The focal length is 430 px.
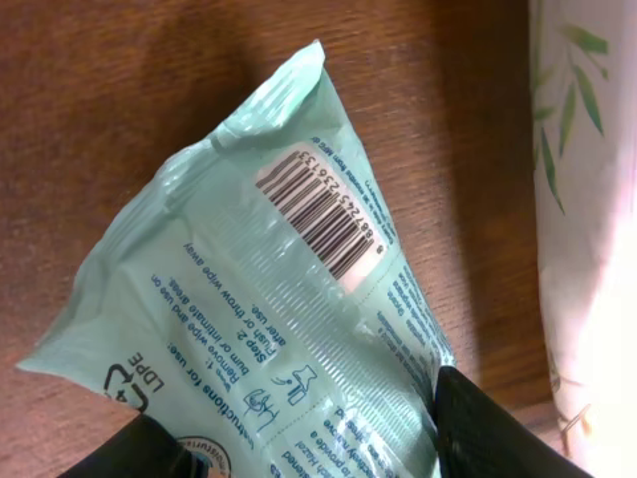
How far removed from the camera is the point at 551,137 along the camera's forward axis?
0.323 ft

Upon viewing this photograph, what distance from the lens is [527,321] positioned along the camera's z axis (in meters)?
0.141

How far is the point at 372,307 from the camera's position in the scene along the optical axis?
8.1 cm

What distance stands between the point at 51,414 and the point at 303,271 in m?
0.092

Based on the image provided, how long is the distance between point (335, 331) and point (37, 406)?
3.66 inches

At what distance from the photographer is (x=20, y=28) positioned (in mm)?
92

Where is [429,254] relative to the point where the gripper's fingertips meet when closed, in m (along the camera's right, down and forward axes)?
(0.032, -0.029, 0.032)

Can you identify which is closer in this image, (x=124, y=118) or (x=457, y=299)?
(x=124, y=118)

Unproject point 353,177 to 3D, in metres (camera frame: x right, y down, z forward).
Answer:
(0.007, -0.012, 0.082)

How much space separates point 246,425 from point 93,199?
0.219 ft

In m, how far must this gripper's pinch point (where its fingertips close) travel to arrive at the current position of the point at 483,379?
0.075

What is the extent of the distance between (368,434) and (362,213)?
41mm

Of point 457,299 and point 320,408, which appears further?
point 457,299

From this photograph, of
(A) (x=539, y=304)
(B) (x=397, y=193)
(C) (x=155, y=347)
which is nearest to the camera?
(C) (x=155, y=347)

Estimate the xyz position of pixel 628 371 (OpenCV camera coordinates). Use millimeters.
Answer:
(82, 35, 111)

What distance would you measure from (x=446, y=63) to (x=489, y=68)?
13 mm

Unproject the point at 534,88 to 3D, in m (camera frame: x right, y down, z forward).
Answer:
(0.051, -0.036, 0.101)

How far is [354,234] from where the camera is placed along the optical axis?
0.081 meters

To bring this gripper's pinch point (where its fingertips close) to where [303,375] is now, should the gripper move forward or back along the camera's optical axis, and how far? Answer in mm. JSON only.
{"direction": "back", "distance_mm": 20}

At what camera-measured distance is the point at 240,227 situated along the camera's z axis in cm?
7.7

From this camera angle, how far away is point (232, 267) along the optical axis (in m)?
0.074

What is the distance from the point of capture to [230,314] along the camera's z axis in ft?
0.240

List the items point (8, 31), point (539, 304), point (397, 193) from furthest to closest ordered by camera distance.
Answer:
1. point (539, 304)
2. point (397, 193)
3. point (8, 31)

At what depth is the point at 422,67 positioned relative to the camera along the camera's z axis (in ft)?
0.364

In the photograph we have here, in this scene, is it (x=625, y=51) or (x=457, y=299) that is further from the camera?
(x=457, y=299)

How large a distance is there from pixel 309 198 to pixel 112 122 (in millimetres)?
54

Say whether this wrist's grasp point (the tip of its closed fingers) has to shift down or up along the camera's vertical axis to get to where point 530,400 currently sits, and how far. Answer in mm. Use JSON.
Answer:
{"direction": "down", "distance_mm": 24}
